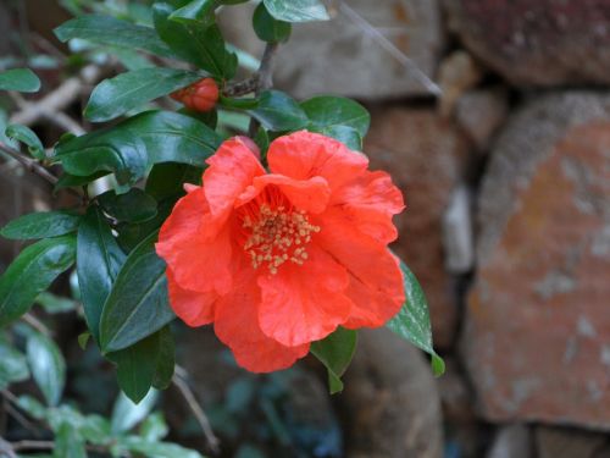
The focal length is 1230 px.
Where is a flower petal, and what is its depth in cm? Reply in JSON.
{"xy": [365, 272], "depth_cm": 32.5}
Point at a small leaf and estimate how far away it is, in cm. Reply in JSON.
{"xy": [96, 265], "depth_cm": 32.6}
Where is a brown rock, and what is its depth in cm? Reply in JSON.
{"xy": [426, 196], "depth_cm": 78.5}
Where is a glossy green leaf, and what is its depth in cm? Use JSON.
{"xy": [150, 144], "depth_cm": 32.5}
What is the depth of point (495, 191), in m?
0.757
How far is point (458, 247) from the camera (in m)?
0.774
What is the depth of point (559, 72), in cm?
72.6
